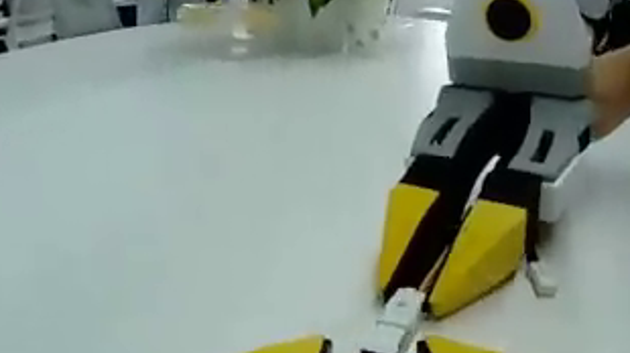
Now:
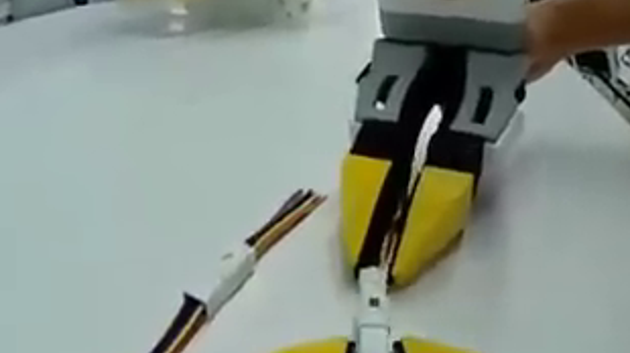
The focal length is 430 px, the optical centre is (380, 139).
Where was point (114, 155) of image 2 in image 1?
[211, 185]
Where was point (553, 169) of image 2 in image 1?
out of view
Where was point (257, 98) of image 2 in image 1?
[352, 128]
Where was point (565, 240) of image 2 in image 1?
out of view
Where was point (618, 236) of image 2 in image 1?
out of view
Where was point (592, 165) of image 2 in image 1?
out of view
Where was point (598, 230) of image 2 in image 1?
out of view
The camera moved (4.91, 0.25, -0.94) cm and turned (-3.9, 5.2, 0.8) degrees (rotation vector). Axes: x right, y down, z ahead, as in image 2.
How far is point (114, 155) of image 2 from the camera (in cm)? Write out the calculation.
Same point in image 1: (211, 185)
Lens distortion: too large to triangulate
Estimated depth ~ 22.8 cm
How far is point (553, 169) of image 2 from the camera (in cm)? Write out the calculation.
Same point in image 1: out of view, so can't triangulate
Estimated depth ~ 27.9 cm
